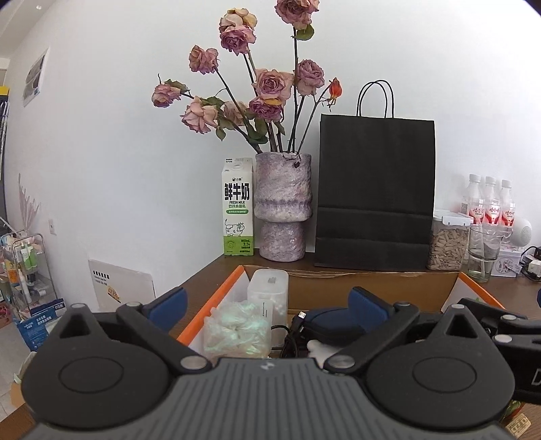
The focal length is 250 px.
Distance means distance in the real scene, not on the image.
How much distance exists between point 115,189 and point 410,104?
99.8 centimetres

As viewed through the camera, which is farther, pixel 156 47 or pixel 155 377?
pixel 156 47

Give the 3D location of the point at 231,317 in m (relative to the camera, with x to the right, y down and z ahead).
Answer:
(-0.032, 0.077, 0.203)

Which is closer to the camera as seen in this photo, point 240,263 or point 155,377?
point 155,377

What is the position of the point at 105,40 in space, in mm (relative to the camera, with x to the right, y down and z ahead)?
(-720, -819, 703)

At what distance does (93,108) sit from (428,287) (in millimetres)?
1221

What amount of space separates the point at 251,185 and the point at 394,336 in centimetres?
53.5

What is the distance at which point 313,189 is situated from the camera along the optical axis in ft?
1.933

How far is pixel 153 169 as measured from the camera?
755 mm

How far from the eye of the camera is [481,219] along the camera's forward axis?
0.464 meters

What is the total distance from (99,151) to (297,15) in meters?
0.883

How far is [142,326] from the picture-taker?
7.5 centimetres

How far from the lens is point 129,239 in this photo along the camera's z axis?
84.7 centimetres

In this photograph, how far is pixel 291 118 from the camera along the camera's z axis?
528mm

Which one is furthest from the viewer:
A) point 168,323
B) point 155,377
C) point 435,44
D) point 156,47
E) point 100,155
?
point 100,155

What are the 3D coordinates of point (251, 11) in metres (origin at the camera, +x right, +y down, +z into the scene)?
(-0.053, -0.649, 0.556)

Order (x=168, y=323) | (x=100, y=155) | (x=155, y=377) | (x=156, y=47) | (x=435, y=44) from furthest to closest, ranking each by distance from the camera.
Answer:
1. (x=100, y=155)
2. (x=156, y=47)
3. (x=435, y=44)
4. (x=168, y=323)
5. (x=155, y=377)

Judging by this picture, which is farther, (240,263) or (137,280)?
(137,280)

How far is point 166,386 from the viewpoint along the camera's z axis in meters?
0.047

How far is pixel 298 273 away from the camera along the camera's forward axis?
34.1cm

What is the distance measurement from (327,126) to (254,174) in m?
0.207

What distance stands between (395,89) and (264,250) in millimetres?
528

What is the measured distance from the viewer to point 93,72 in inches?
29.60
